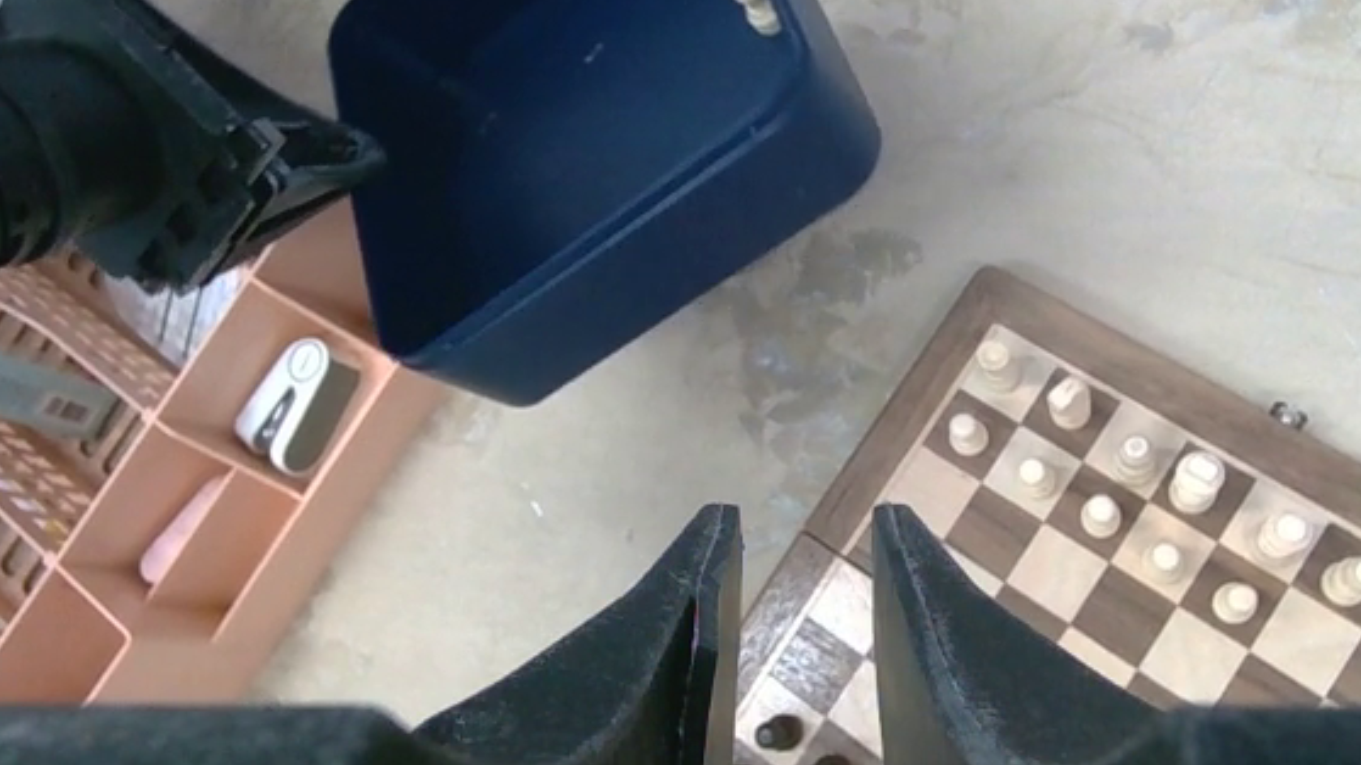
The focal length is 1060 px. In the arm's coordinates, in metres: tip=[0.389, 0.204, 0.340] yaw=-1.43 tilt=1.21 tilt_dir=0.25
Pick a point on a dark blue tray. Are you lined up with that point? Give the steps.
Dark blue tray: at (619, 137)
Where the gripper would land if it went straight down: (1027, 671)
Gap right in the image ≈ -0.135 m
Gap up in the image ≈ 0.202 m
Image right, in the arm's axes = (cos(yaw), sin(yaw)) = (cos(-1.43), sin(-1.43)) = (0.140, -0.990)
Image up, in the arm's axes = (-sin(yaw), cos(yaw)) = (0.990, 0.140)
Move = gap right × image right + gap up × image up = -0.135 × (0.140, -0.990) + 0.202 × (0.990, 0.140) = (0.181, 0.162) m
Target = tip + move = (0.389, 0.204) + (0.181, 0.162) = (0.570, 0.366) m
Distance to move = √(0.181² + 0.162²) = 0.243 m
Lined up (within 0.02 m)? 0.243 ≥ 0.02, so no
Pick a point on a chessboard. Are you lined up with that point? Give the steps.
Chessboard: at (1245, 576)
Where the gripper would land if it went straight down: (1027, 671)
Gap right in the image ≈ 0.088 m
Gap up in the image ≈ 0.032 m
Image right, in the arm's axes = (cos(yaw), sin(yaw)) = (cos(-1.43), sin(-1.43)) = (0.140, -0.990)
Image up, in the arm's axes = (-sin(yaw), cos(yaw)) = (0.990, 0.140)
Move = gap right × image right + gap up × image up = 0.088 × (0.140, -0.990) + 0.032 × (0.990, 0.140) = (0.044, -0.083) m
Target = tip + move = (0.389, 0.204) + (0.044, -0.083) = (0.433, 0.121) m
Distance to move = √(0.044² + (-0.083)²) = 0.094 m
Lined up (within 0.02 m)? 0.094 ≥ 0.02, so no
